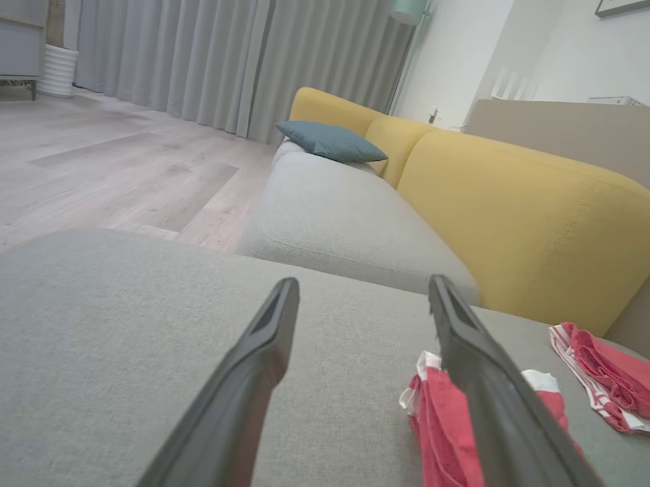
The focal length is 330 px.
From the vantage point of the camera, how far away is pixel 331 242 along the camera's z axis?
27.56 inches

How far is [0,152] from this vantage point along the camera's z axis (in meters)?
1.497

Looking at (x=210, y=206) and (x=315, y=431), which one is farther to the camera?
(x=210, y=206)

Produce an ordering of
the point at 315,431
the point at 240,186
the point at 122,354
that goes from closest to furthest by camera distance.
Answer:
the point at 315,431 < the point at 122,354 < the point at 240,186

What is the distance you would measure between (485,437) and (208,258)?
0.437 meters

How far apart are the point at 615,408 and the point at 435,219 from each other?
0.897 meters

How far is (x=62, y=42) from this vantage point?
282.0 centimetres

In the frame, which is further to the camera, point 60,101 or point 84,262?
point 60,101

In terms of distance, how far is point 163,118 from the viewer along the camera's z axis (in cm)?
326.2

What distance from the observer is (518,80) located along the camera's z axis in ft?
5.690

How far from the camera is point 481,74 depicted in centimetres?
175.7

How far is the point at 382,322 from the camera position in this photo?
1.323 feet

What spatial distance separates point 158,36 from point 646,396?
4.140 m

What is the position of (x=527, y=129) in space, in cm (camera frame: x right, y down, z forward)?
(82.9, -47.1, 128.3)

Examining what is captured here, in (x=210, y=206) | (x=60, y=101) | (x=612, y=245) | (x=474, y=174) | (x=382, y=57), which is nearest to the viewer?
(x=612, y=245)

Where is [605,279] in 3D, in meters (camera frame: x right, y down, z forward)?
(0.626, 0.080, 0.662)

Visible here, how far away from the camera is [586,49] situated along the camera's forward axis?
1.412 m

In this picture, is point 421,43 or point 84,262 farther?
point 421,43

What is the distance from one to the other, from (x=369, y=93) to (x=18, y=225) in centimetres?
330.0

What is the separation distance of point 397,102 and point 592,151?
266.9 cm

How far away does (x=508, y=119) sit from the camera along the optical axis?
1453mm

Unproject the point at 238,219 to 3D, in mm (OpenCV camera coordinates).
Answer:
(-389, -108, 1569)

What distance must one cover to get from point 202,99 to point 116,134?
145.5 cm
